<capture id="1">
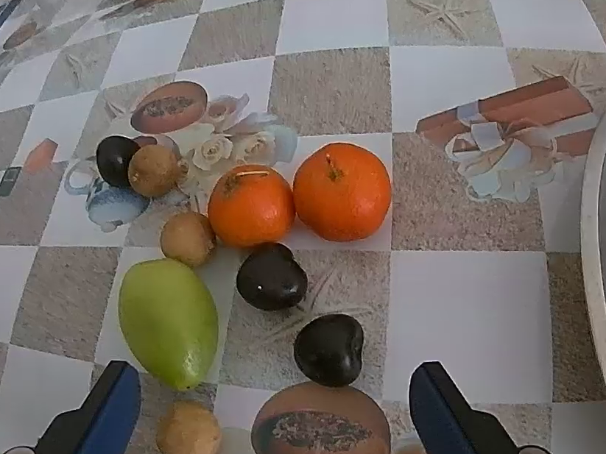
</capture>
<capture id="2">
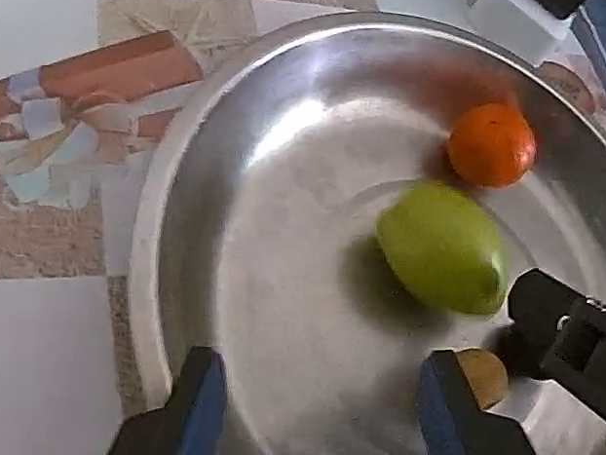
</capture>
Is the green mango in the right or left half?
Right.
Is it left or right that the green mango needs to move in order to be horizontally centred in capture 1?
Right.
